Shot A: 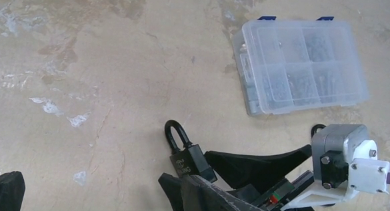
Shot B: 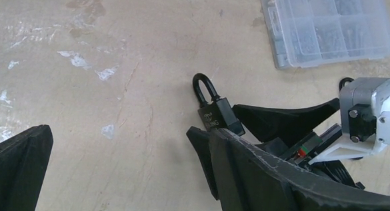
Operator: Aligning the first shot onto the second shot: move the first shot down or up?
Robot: up
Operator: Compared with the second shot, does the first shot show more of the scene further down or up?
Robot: up
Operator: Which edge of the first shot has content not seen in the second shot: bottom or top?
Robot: top
